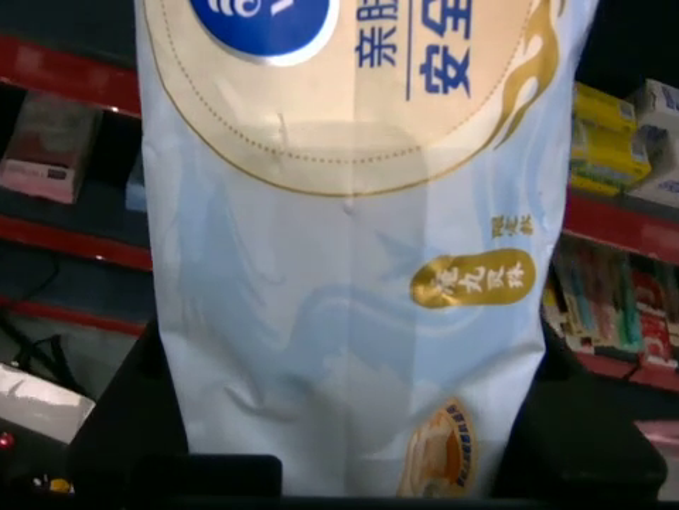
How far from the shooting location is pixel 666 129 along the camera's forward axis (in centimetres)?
44.5

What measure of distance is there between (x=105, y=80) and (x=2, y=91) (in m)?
0.54

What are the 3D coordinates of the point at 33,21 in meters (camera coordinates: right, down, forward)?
(-0.245, -0.187, 0.346)

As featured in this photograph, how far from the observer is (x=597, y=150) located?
1.342 ft

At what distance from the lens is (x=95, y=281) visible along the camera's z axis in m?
1.04

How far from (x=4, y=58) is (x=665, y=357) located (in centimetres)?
109.9

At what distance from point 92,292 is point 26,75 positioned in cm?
79.0

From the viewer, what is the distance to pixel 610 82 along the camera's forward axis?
0.53 meters

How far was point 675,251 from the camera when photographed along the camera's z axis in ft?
1.57

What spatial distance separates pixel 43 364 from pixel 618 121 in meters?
1.19

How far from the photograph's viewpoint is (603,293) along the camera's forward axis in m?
0.91

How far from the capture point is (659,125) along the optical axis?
449 millimetres

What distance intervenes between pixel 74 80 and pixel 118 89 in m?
0.04

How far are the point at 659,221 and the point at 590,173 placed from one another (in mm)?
100

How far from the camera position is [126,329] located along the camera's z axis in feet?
3.43

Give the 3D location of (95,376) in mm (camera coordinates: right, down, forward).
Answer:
(-606, 301, 1089)

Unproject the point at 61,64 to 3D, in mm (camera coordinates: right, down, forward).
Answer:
(-223, -153, 349)

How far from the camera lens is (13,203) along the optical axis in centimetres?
68.9
